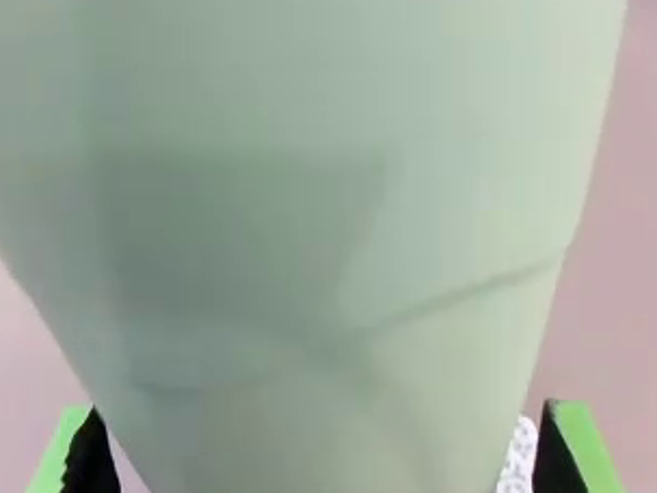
Pixel (383, 401) or pixel (580, 321), farther from camera?
(A) pixel (383, 401)
(B) pixel (580, 321)

B

Would pixel (102, 485) be farther from the viewpoint than pixel (489, 390)?
(A) Yes
(B) No

A

Depth comparison between pixel (632, 113) and pixel (463, 392): which is farther?
(A) pixel (632, 113)
(B) pixel (463, 392)

A

Tell me the distance between the camera and pixel (379, 446).
(A) 3.7 in
(B) 8.2 in
(C) 1.7 in

A

Find the distance between pixel (379, 446) and pixel (383, 401). (in inches)

0.4 in

How distant is pixel (489, 390) from pixel (102, 485)?
(A) 5.2 in
(B) 2.7 in
(C) 1.4 in

B

